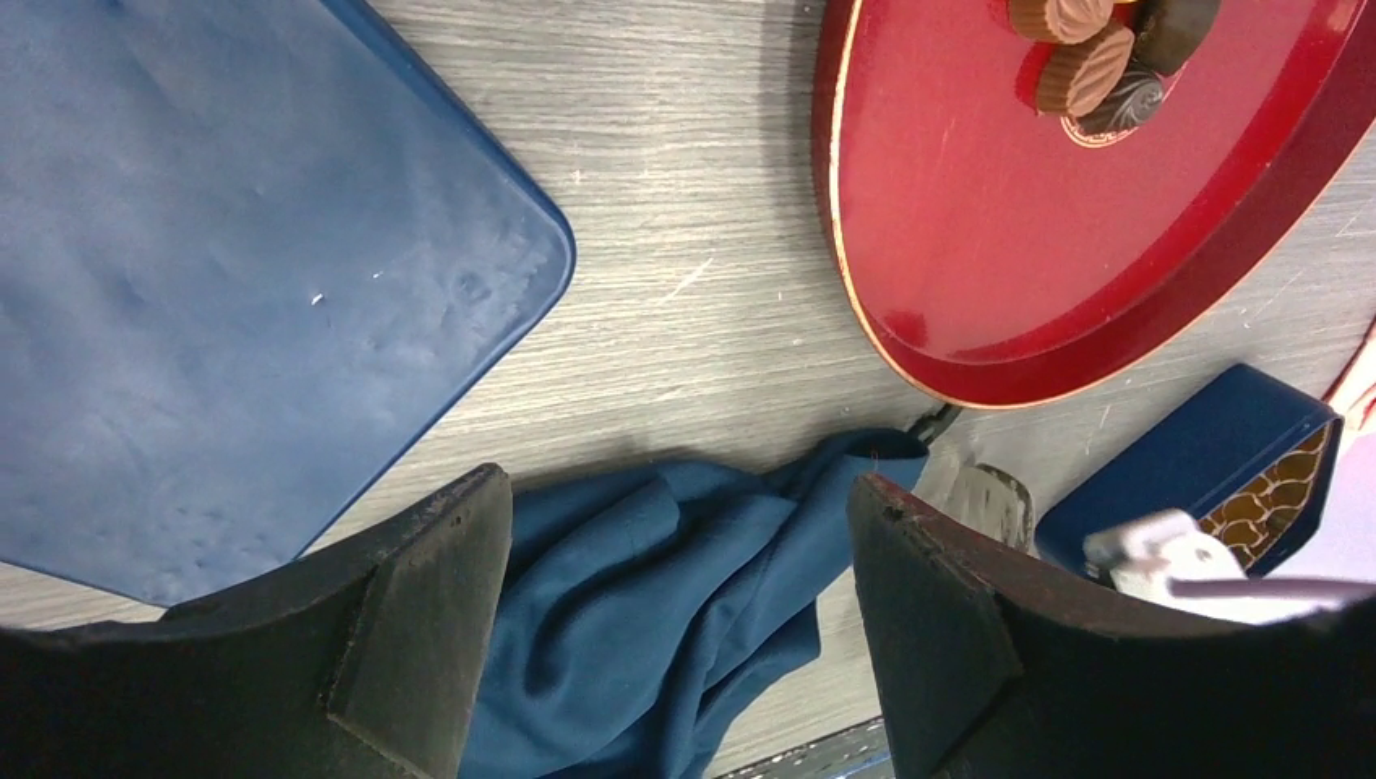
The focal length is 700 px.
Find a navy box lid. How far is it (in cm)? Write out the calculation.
Position in the image: (1248, 417)
Endpoints: (1151, 428), (1208, 513)
Apparent size = sqrt((1208 - 1151)^2 + (513 - 428)^2) = 102 px
Physical size ≈ 6.2 cm
Distance from the camera = focal length * physical size / apparent size = 700 * 6.2 / 102 = 42.5 cm
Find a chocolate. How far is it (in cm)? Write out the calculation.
Position in the image: (1086, 65)
Endpoints: (1055, 51), (1111, 88)
Apparent size = sqrt((1111 - 1055)^2 + (88 - 51)^2) = 67 px
Physical size ≈ 2.6 cm
Distance from the camera = focal length * physical size / apparent size = 700 * 2.6 / 67 = 27.2 cm
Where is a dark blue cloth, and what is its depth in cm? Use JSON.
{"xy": [680, 555], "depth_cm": 28.2}
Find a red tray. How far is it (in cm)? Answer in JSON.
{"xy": [1039, 247], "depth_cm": 31.6}
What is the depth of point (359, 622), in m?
0.080
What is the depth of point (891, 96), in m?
0.242
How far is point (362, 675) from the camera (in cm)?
8.1
